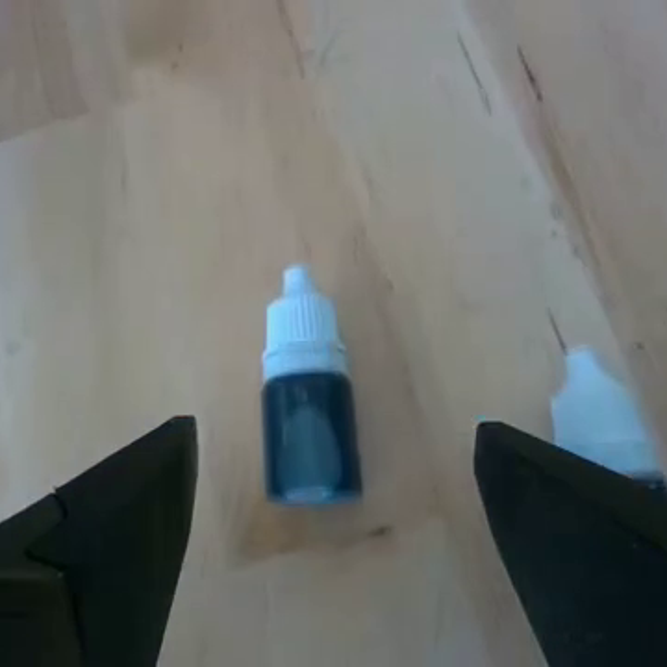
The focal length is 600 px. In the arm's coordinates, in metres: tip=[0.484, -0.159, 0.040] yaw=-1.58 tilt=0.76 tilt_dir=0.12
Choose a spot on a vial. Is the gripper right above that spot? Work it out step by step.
Vial: at (306, 408)
Going straight down, the gripper lands at: (339, 444)
Error right in the picture ≈ -0.006 m
Error up in the picture ≈ 0.006 m
Picture right, in the arm's axes = (cos(yaw), sin(yaw)) = (cos(-1.58), sin(-1.58)) = (-0.009, -1.000)
Picture up, in the arm's axes = (-sin(yaw), cos(yaw)) = (1.000, -0.009)
Move = error right × picture right + error up × picture up = -0.006 × (-0.009, -1.000) + 0.006 × (1.000, -0.009) = (0.006, 0.006) m
New position = tip + move = (0.484, -0.159) + (0.006, 0.006) = (0.490, -0.153) m
Distance to move = √(0.006² + 0.006²) = 0.008 m
Lined up (within 0.02 m)? 0.008 < 0.02, so yes
